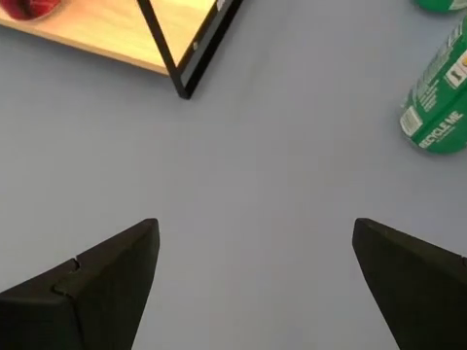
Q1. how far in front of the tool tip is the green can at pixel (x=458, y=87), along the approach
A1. 10.9cm

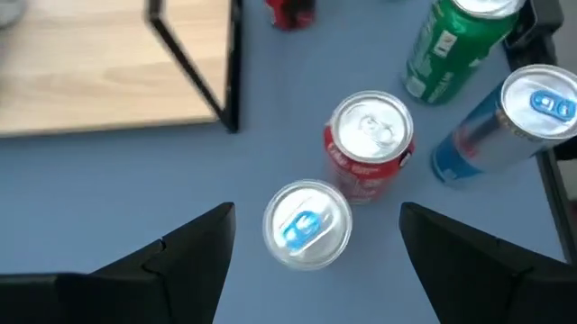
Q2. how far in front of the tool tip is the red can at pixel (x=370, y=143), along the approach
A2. 9.3cm

